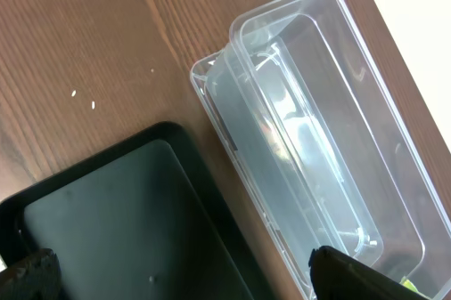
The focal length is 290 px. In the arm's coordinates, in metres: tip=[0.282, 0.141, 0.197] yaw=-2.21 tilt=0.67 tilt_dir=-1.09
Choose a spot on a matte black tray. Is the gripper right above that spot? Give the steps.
Matte black tray: pixel (130, 216)
Going straight down, the gripper lands at: (113, 220)
Offset right in the image ≈ 0.017 m
Offset up in the image ≈ 0.004 m
Image right, in the arm's axes = (cos(yaw), sin(yaw)) = (cos(-2.21), sin(-2.21)) = (-0.597, -0.803)
Image up, in the arm's axes = (-sin(yaw), cos(yaw)) = (0.803, -0.597)
Move = offset right × image right + offset up × image up = 0.017 × (-0.597, -0.803) + 0.004 × (0.803, -0.597) = (-0.007, -0.016) m
Goal = tip + move = (0.282, 0.141) + (-0.007, -0.016) = (0.275, 0.125) m
Length of the move = √((-0.007)² + (-0.016)²) = 0.017 m
Lined up (within 0.02 m)? 0.017 < 0.02, so yes
